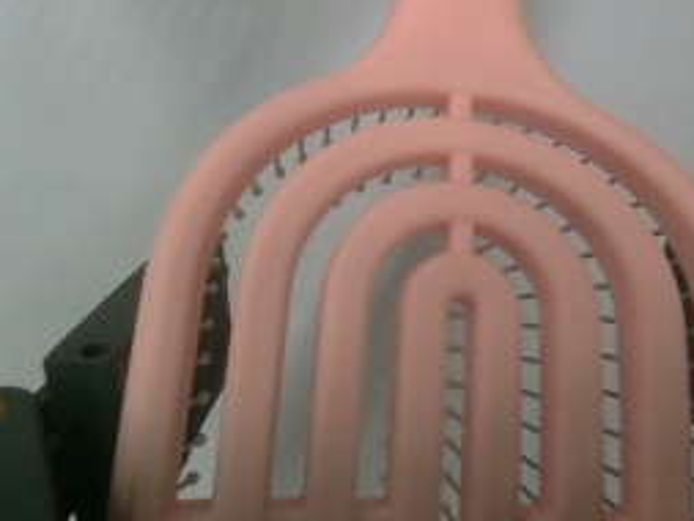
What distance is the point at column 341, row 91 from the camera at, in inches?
It's 3.2 in away.
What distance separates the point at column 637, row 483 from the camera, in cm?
Roughly 6.1 cm.
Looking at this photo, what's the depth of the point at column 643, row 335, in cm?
The depth is 6.4 cm.
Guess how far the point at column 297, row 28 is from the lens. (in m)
Around 0.174 m.
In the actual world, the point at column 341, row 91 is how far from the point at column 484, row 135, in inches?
I get 0.8 in.
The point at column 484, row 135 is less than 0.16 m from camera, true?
Yes
